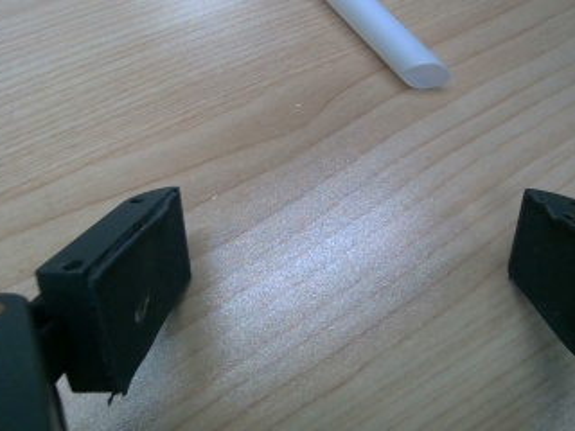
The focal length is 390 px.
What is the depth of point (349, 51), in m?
0.13
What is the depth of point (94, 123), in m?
0.12
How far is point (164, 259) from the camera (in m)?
0.08
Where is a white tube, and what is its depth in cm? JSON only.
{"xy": [398, 47], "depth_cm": 12.3}
